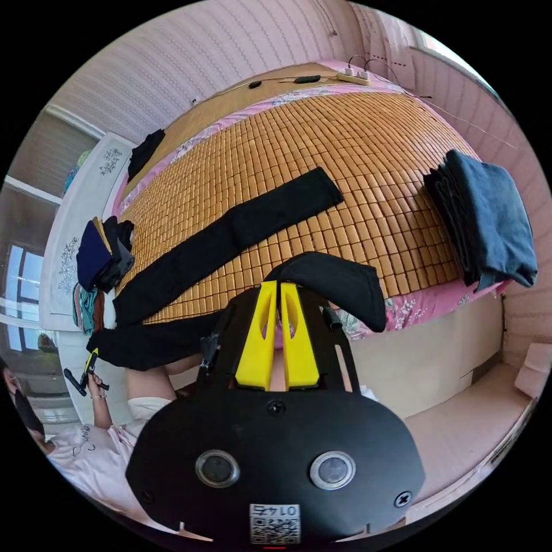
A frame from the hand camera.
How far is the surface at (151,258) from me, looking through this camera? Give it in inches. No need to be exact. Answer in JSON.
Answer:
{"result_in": 21}
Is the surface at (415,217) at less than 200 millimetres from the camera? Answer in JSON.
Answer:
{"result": false}
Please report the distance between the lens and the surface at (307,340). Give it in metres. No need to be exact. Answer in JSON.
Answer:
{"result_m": 0.07}
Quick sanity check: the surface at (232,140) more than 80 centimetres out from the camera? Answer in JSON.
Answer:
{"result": false}
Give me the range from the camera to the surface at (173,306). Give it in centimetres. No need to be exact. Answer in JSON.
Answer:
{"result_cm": 44}
